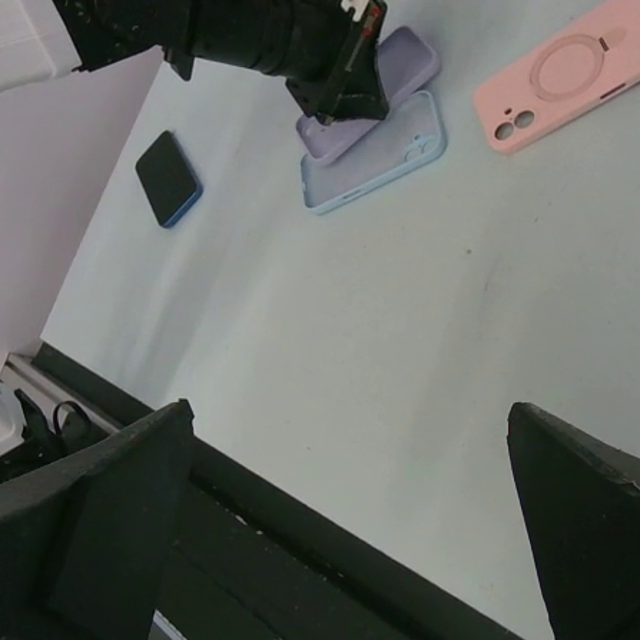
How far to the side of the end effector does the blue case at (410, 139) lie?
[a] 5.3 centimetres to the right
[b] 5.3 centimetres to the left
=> a
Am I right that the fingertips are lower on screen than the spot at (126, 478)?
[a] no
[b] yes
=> a
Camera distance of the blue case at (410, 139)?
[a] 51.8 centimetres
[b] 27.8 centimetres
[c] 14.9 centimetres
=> a
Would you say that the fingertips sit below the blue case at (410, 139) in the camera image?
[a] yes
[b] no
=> a
